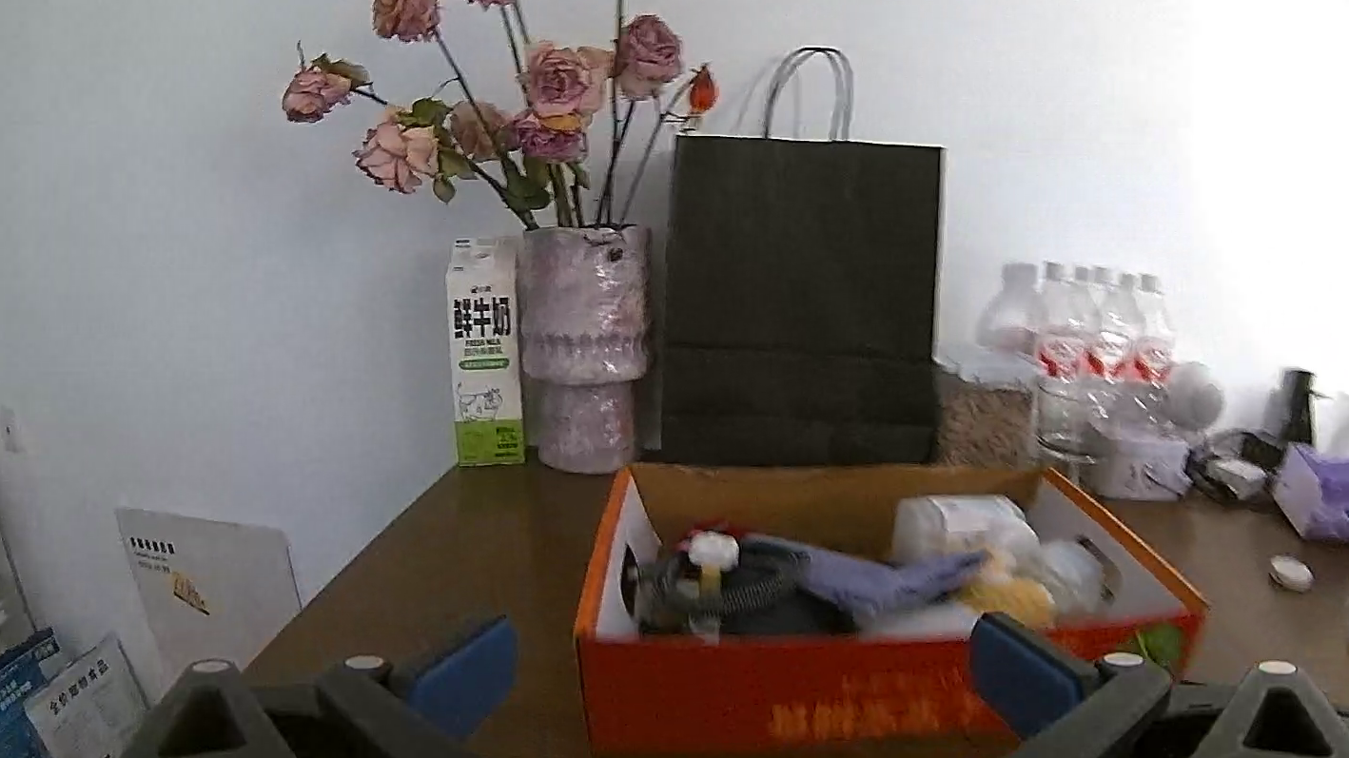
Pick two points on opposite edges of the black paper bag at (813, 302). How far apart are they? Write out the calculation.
Actual size ≈ 24.8 cm
Endpoints: (664, 299), (935, 305)
Size in pixels = √((935 − 664)² + (305 − 299)²) = 271 px
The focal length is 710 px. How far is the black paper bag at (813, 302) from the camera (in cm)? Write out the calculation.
Distance = focal length × actual size ÷ size in pixels = 710 × 24.8 ÷ 271 = 65.0 cm
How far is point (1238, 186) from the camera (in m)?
0.680
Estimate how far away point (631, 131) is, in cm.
68.0
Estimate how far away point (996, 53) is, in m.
0.655
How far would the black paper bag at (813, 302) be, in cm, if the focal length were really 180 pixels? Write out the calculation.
Distance = focal length × actual size ÷ size in pixels = 180 × 24.8 ÷ 271 = 16.5 cm
